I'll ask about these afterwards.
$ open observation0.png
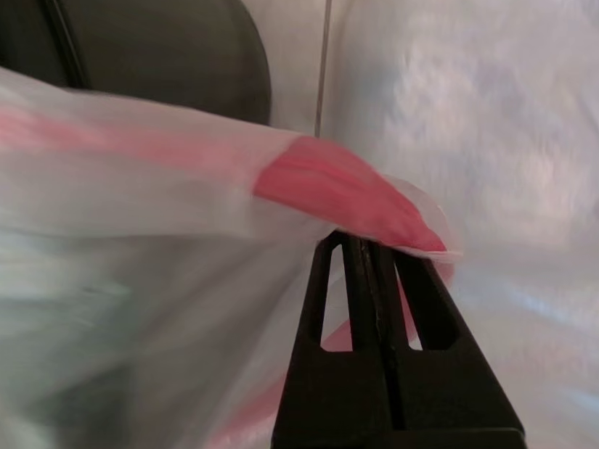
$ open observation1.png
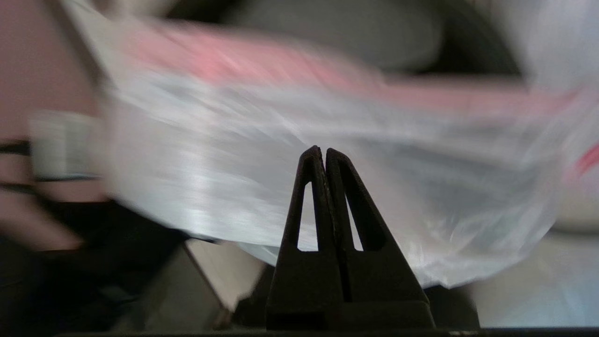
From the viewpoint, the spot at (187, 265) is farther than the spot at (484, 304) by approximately 13 inches.
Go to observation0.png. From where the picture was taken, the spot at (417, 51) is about 9 inches away.
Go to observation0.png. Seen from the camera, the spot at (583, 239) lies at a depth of 8 inches.
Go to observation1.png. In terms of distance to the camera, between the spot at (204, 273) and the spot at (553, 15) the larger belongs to the spot at (204, 273).
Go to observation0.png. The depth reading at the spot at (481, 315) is 9 inches.
